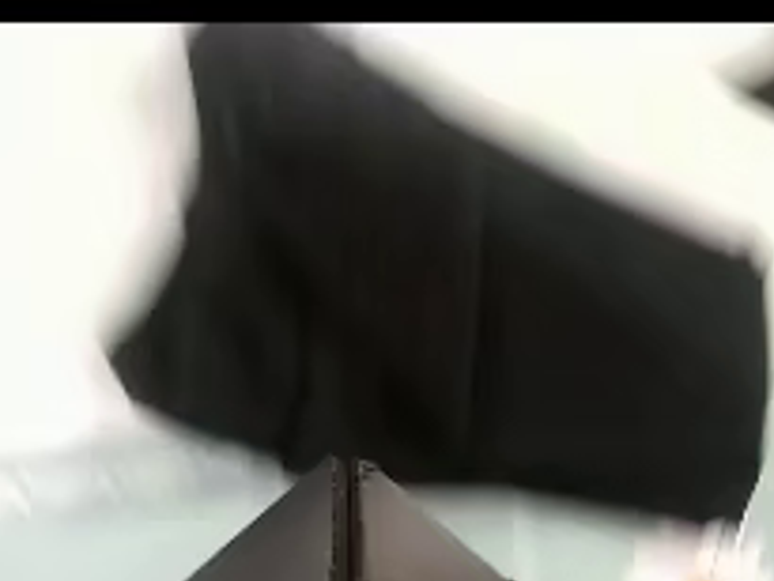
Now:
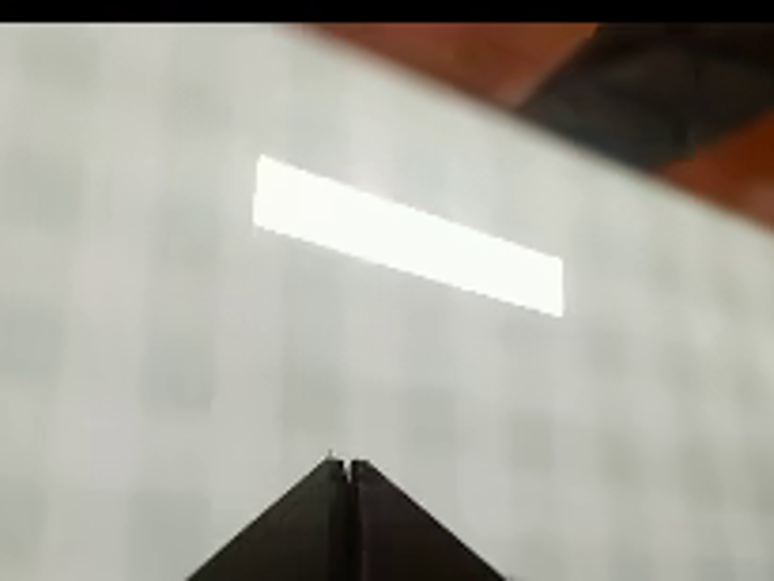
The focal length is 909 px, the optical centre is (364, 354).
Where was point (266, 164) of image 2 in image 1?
out of view
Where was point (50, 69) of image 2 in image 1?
out of view
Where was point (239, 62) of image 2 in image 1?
out of view
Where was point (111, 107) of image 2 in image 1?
out of view
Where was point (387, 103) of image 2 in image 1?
out of view
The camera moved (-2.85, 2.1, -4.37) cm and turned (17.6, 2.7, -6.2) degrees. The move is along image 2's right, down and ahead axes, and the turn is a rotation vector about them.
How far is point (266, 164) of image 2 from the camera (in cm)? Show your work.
In image 1: out of view, so can't triangulate
Depth ≈ 51.4 cm
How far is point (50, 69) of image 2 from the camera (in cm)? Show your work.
In image 1: out of view, so can't triangulate
Depth ≈ 46.4 cm
